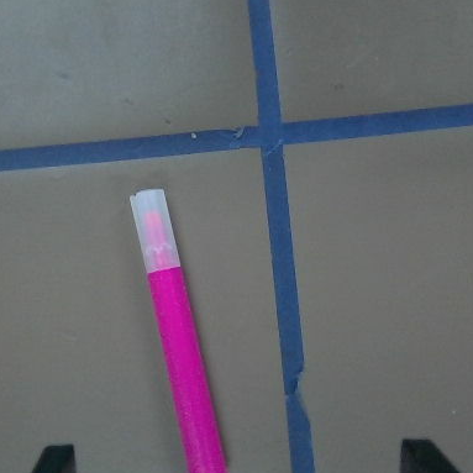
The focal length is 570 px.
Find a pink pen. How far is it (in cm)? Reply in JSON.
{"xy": [194, 408], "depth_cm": 24.3}
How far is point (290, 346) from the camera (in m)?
0.253
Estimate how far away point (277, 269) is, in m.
0.255
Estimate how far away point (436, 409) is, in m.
0.248
